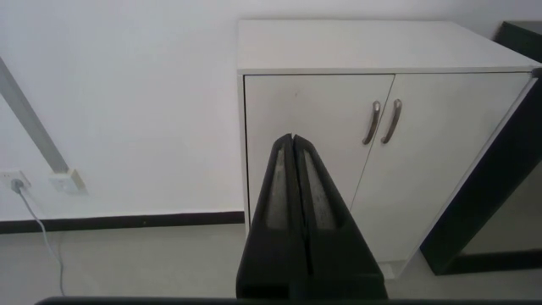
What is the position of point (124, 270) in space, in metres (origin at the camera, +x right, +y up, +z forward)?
(-0.554, -0.438, 1.059)

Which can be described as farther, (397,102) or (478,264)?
(478,264)

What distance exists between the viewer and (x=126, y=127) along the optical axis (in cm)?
87.0

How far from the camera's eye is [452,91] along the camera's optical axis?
1.745 ft

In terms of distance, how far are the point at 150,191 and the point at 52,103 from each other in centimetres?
41.8

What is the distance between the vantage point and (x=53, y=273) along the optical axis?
1.046m

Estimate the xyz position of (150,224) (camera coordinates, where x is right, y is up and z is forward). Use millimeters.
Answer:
(-503, -290, 1167)

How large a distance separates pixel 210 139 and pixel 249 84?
0.487 m

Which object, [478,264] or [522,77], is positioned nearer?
[522,77]

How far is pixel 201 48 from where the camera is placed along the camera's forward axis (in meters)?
0.736

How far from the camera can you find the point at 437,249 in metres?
1.041

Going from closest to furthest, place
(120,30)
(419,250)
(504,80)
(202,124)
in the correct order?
(504,80), (120,30), (202,124), (419,250)

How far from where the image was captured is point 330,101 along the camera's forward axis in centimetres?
51.4

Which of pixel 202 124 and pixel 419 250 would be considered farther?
pixel 419 250

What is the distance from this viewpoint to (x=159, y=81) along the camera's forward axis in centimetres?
78.4

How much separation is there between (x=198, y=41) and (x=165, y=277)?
0.847m

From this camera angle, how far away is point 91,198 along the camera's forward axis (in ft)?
3.465

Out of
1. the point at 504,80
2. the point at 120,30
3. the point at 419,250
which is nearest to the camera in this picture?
the point at 504,80

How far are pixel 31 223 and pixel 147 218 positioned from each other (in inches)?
17.93

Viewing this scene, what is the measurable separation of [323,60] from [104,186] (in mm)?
926

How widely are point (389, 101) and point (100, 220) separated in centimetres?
115.6

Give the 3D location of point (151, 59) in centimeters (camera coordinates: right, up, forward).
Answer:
(-31.8, 25.7, 74.4)

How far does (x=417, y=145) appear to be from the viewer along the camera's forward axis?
24.25 inches
